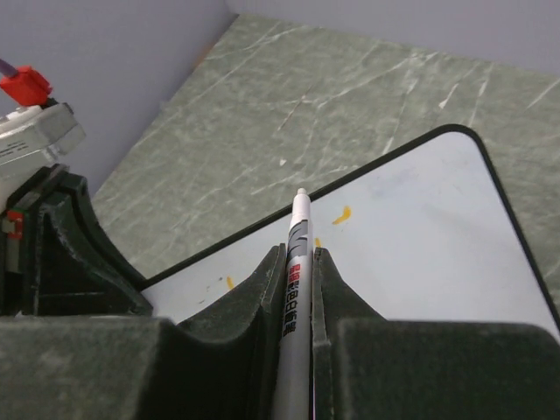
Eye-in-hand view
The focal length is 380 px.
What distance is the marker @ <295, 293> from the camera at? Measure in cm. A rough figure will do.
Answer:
11 cm, roughly.
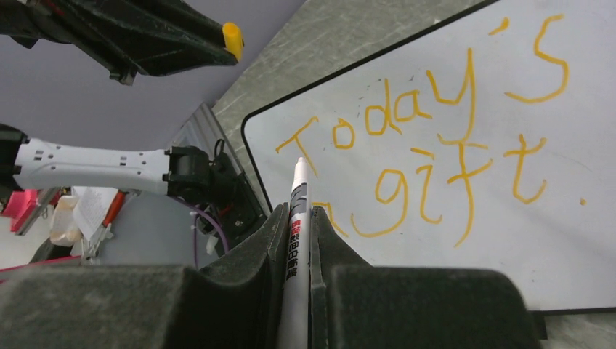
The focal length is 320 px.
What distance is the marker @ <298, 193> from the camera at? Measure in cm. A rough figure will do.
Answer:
15 cm, roughly.
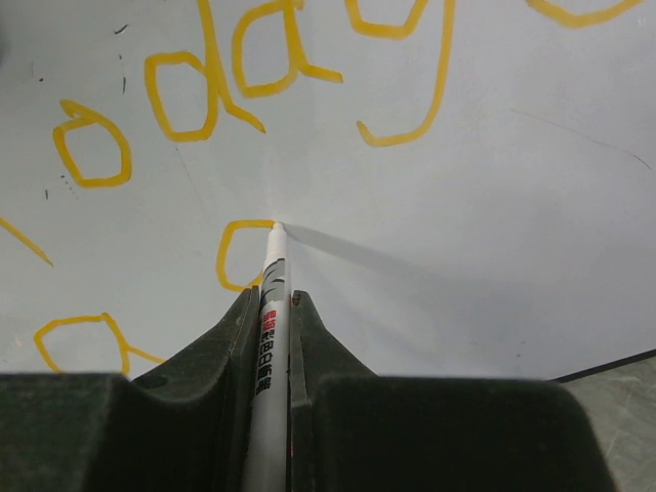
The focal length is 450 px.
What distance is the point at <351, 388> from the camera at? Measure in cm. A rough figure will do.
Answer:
3 cm, roughly.
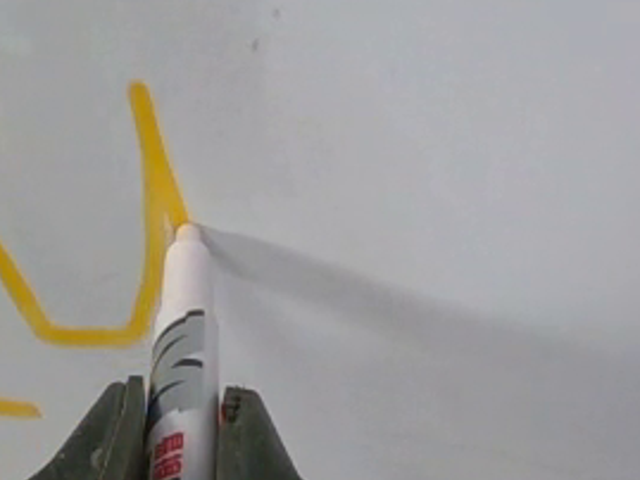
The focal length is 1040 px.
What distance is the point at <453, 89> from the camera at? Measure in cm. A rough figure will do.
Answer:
18 cm, roughly.
